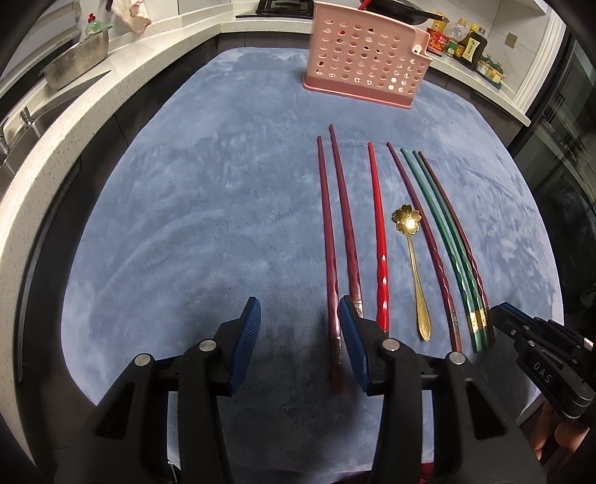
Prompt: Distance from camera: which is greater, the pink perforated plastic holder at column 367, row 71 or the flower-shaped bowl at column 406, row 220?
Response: Looks like the pink perforated plastic holder.

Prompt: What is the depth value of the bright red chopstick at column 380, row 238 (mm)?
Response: 183 millimeters from the camera.

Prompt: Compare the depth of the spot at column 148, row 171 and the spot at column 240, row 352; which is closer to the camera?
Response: The spot at column 240, row 352 is closer.

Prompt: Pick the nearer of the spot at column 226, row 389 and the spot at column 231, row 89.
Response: Going with the spot at column 226, row 389.

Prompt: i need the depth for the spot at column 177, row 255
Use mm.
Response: Its depth is about 162 millimeters.

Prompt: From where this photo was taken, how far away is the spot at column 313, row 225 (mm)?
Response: The depth is 185 millimeters.

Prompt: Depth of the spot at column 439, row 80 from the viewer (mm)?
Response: Depth: 544 millimeters.

